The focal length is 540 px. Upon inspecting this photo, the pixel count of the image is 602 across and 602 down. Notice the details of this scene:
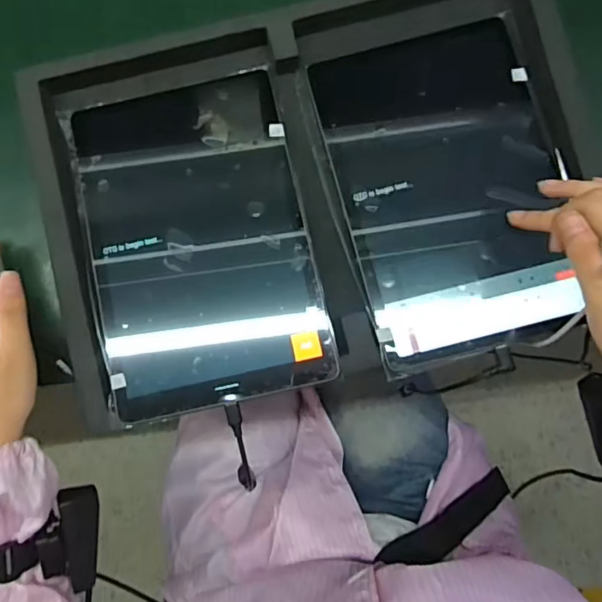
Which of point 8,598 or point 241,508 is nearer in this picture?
point 8,598

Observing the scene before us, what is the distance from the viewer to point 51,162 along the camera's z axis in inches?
16.20

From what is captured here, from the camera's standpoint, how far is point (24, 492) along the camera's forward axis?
36.1 centimetres

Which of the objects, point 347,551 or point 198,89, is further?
point 347,551

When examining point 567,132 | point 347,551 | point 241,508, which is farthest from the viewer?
point 241,508

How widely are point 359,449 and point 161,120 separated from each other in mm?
393

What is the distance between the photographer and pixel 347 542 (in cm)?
49.4

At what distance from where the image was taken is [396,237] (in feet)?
1.355

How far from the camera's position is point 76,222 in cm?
41.4

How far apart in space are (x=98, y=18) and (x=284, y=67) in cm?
16.8

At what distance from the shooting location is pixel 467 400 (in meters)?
1.177

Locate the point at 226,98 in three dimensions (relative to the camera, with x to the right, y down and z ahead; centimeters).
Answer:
(-6.2, -16.8, 43.9)

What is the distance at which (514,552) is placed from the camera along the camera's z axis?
1.710 feet

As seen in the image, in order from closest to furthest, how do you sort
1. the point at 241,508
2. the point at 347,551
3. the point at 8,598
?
the point at 8,598 < the point at 347,551 < the point at 241,508

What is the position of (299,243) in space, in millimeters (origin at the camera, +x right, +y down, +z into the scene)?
(-2, -44, 411)

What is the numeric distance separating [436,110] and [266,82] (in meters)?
0.140

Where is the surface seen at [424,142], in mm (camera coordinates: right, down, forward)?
(97, -124, 422)

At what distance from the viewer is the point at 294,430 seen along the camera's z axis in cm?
61.6

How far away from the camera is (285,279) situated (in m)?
0.406

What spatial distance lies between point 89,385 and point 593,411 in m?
0.373

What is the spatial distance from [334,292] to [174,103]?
20.7 centimetres

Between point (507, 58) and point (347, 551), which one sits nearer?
point (507, 58)

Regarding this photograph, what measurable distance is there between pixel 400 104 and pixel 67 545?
1.396 feet
